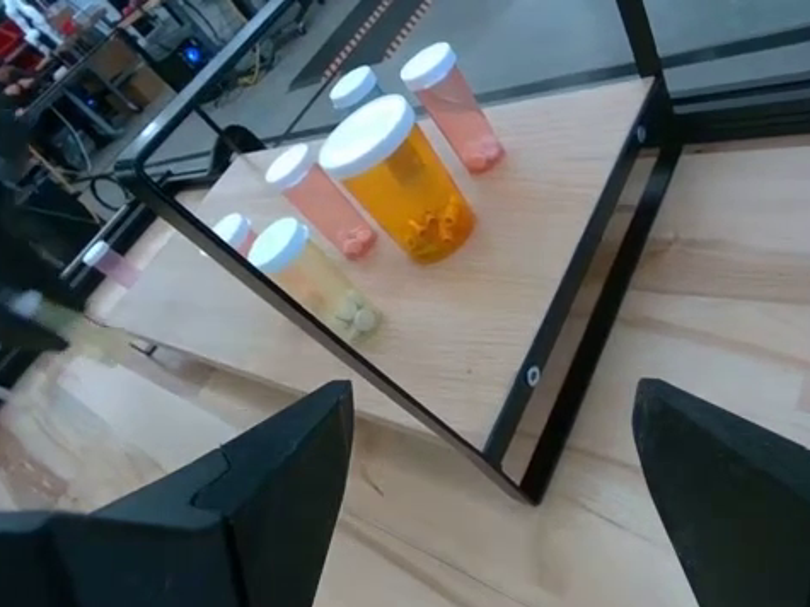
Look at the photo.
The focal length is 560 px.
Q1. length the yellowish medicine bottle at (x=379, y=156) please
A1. 7.4 cm

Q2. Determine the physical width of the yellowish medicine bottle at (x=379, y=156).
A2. 3.8 cm

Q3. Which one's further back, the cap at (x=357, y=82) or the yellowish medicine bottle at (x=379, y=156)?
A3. the cap

